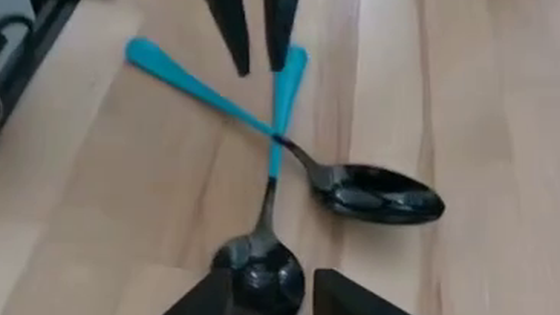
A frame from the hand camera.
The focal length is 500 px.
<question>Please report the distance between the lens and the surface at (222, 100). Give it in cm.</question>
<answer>28.1 cm</answer>
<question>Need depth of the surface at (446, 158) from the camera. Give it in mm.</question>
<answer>289 mm</answer>
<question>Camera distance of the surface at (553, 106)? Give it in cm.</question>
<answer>33.3 cm</answer>
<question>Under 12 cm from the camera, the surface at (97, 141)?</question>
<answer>no</answer>
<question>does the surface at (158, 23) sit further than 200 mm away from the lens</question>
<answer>yes</answer>
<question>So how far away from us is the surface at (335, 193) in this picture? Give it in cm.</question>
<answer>24.3 cm</answer>
